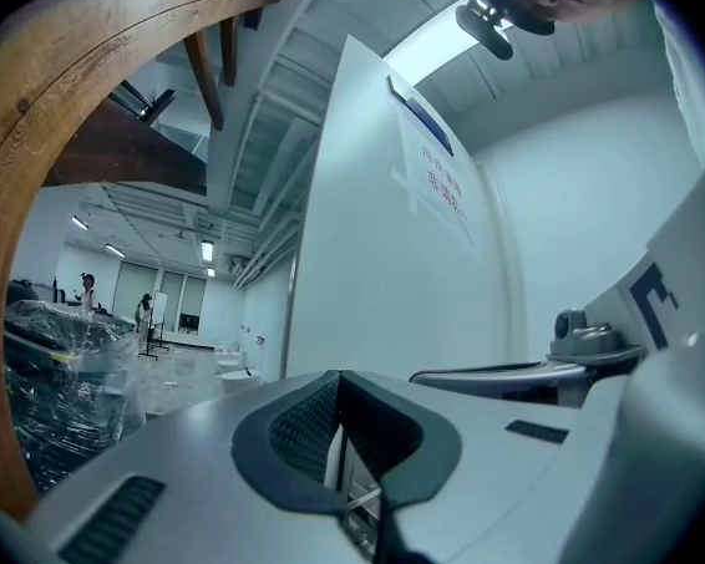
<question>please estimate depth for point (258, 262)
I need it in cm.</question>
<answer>Somewhere near 290.8 centimeters.</answer>
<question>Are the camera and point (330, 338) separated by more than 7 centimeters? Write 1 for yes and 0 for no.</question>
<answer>1</answer>
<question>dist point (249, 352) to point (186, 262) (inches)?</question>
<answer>The distance is about 88.8 inches.</answer>
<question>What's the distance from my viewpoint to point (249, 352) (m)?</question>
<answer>Close to 3.475 meters.</answer>
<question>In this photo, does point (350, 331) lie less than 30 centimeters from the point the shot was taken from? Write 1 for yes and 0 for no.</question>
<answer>1</answer>
